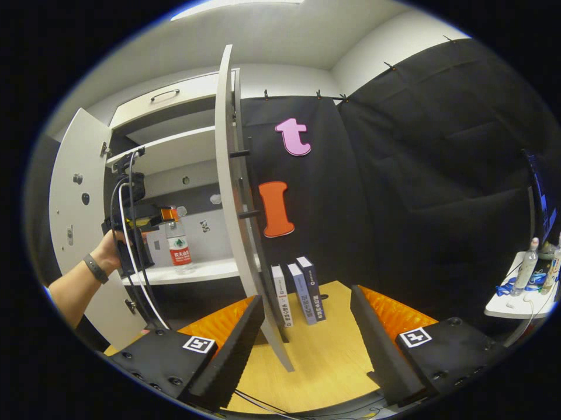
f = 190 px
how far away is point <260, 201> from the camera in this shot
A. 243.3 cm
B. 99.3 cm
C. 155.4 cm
B
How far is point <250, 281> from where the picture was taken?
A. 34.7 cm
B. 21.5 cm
B
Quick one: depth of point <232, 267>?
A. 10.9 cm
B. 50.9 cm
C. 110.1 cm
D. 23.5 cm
B
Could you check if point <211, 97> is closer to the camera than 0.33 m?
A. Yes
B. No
B
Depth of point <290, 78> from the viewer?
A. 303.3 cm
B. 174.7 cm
B
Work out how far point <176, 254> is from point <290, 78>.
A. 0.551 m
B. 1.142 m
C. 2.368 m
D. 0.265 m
C
